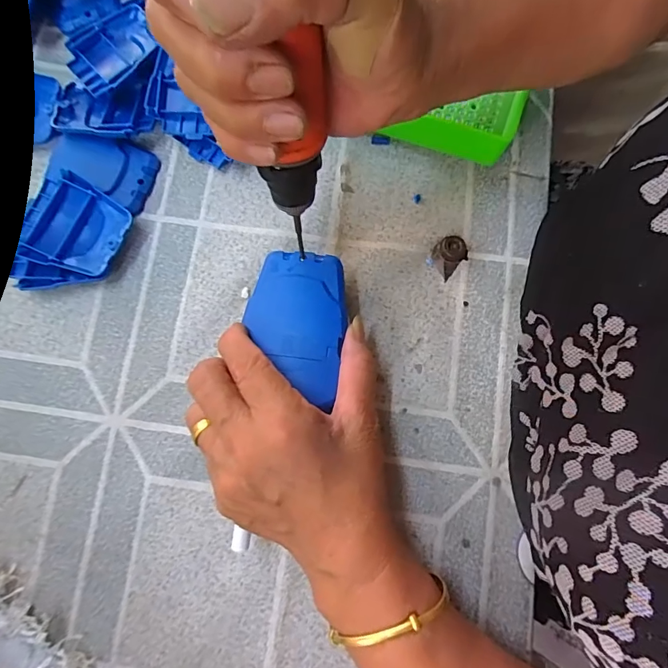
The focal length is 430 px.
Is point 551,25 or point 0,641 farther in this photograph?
point 0,641

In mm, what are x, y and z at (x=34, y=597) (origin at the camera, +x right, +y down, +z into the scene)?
(-170, 149, 245)

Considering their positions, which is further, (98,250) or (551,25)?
(98,250)

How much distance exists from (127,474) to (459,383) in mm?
210

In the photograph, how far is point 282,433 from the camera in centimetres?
19.1

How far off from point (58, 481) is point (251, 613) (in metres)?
0.138

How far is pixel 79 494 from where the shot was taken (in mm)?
258

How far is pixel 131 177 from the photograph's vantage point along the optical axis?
0.939ft

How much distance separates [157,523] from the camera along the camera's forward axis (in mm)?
256

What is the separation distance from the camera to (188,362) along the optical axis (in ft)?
0.896

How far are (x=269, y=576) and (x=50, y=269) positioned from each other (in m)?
0.227

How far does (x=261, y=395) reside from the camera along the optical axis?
205mm

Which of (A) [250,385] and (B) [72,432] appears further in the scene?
(B) [72,432]

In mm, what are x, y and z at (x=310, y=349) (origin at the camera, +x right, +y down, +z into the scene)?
(-13, 9, 241)

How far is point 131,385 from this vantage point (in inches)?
10.60

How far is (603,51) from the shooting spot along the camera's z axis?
233mm

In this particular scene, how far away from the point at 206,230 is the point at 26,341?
131 mm

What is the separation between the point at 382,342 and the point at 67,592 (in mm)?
234

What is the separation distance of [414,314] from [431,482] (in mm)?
104

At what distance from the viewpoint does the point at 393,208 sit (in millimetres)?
294

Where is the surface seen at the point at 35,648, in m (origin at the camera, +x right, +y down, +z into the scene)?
(-0.162, 0.171, 0.235)
